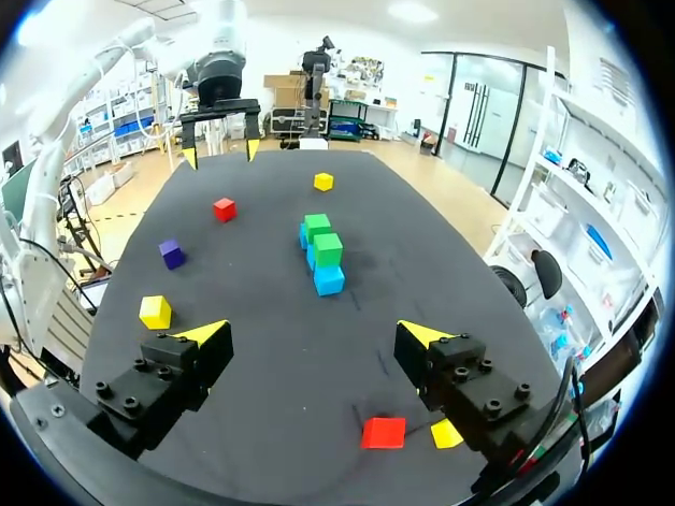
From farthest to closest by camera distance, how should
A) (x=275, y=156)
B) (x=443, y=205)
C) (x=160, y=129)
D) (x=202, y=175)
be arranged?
(x=160, y=129) > (x=443, y=205) > (x=275, y=156) > (x=202, y=175)

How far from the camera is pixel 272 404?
0.578ft

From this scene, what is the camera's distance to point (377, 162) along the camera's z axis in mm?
715

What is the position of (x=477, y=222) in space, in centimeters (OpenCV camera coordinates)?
(154.9, -31.4, 214.2)

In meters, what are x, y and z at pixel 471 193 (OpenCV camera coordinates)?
(1.929, -0.821, 2.767)

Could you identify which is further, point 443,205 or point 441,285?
point 443,205

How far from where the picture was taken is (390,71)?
3428mm

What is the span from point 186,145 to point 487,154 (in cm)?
407.6

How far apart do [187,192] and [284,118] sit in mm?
3327

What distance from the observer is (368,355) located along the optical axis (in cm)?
23.4

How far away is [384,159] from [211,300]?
11.176ft

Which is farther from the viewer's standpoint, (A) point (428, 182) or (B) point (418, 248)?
(A) point (428, 182)

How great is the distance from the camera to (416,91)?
12.528 ft

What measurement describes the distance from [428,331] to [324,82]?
14.671ft

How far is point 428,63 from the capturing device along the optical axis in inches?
126.72

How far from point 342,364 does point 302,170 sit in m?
0.51

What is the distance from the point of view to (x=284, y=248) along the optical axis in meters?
0.34

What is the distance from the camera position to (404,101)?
3.94 m

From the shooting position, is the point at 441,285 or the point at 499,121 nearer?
the point at 441,285

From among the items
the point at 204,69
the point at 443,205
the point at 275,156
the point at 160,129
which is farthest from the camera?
the point at 160,129

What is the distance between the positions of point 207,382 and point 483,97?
4387 millimetres

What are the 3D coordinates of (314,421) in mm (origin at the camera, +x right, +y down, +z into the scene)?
(-18, 160, 170)

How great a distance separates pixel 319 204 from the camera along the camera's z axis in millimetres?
457
